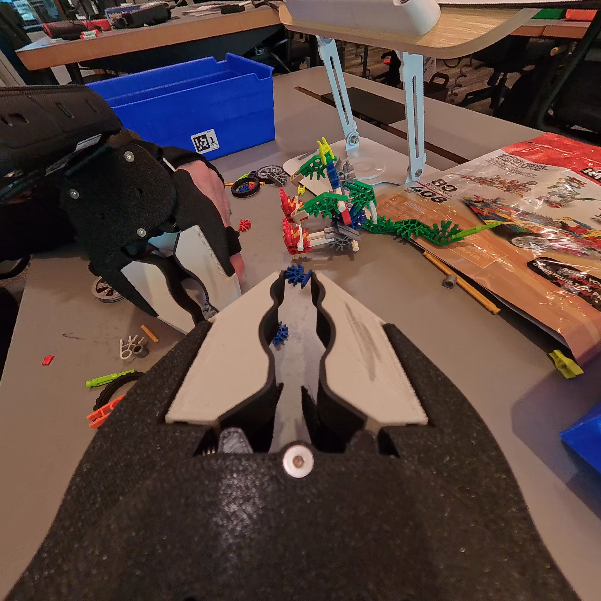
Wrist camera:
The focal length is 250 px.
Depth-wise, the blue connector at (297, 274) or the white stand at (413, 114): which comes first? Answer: Looks like the blue connector.
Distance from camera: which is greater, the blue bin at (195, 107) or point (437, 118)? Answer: point (437, 118)
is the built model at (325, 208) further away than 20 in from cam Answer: No
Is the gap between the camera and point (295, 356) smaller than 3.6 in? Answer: No
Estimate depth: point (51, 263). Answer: Point (51, 263) sits about 31.4 cm away.
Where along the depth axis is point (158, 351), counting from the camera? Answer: 22.4 cm from the camera.
